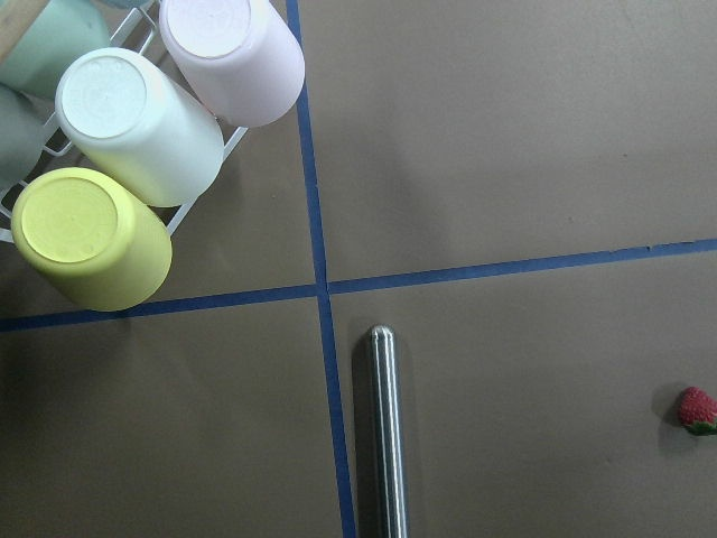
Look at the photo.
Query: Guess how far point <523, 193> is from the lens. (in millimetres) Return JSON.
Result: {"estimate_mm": 424}
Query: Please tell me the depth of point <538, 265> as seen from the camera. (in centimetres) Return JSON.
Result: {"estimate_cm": 41.8}
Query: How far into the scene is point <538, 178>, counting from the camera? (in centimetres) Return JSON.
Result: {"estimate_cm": 42.5}
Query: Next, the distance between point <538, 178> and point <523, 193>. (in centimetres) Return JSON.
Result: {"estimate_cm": 1.7}
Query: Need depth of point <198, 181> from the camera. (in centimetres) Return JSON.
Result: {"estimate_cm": 32.4}
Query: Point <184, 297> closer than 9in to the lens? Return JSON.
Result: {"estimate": false}
